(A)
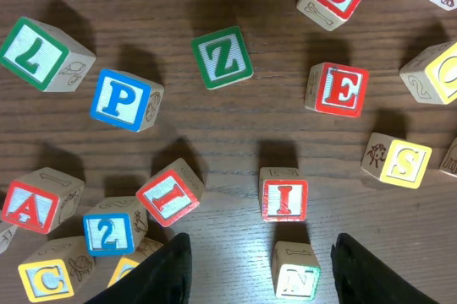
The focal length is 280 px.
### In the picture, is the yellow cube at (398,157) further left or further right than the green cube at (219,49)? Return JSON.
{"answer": "right"}

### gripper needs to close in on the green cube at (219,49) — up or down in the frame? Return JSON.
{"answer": "up"}

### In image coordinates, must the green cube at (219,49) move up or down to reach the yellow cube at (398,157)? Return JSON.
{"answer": "down"}

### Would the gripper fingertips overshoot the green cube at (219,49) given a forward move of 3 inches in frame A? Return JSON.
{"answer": false}

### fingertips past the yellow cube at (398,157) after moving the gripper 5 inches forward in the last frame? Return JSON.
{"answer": true}

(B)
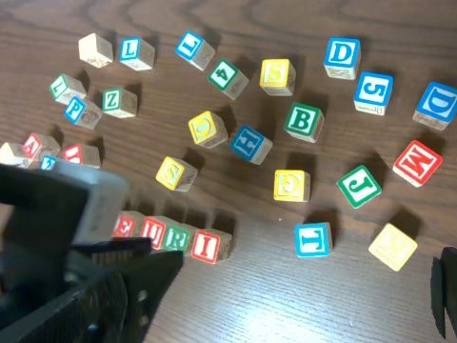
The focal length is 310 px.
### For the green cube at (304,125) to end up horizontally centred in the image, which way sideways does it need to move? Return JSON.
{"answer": "left"}

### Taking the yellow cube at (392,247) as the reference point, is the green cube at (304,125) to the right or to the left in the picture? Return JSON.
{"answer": "left"}

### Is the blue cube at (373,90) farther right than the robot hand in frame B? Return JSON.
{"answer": true}

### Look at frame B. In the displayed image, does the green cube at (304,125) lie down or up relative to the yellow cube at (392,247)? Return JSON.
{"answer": "up"}

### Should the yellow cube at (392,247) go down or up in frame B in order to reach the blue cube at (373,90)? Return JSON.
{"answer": "up"}

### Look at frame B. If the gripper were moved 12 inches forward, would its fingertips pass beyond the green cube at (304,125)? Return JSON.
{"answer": true}

